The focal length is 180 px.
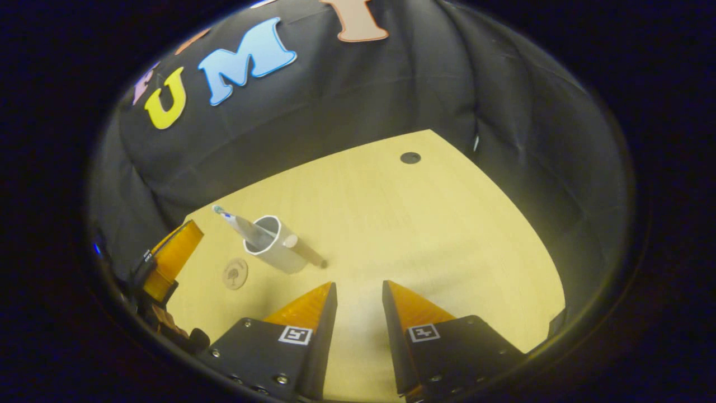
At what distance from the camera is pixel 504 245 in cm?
22.5

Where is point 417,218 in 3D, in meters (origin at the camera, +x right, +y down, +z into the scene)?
(0.106, 0.025, 0.316)

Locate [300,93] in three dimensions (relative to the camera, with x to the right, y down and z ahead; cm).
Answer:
(-17.0, -37.0, 40.6)

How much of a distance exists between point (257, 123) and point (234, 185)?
0.296 m

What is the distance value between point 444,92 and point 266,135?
618 millimetres

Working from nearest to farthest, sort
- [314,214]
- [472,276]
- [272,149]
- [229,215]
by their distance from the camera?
[229,215]
[472,276]
[314,214]
[272,149]

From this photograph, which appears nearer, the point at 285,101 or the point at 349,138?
the point at 285,101

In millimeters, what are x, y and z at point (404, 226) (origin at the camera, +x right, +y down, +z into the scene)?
(81, 43, 310)

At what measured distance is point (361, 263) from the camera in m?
0.282

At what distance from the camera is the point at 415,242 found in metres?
0.284

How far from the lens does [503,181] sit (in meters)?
0.459

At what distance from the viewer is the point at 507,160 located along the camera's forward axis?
41.3 cm

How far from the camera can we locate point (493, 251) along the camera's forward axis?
0.744ft

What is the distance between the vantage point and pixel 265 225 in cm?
28.6

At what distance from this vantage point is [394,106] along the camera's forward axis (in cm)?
49.3

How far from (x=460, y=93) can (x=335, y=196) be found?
1.900 feet

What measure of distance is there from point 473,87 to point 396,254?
65.5cm

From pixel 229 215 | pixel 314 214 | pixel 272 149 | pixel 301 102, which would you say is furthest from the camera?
pixel 272 149

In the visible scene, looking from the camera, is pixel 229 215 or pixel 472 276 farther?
pixel 472 276

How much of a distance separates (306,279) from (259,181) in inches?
19.00

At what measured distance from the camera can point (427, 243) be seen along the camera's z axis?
276 mm

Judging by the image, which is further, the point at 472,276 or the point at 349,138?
the point at 349,138

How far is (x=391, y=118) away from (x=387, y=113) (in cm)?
2.5
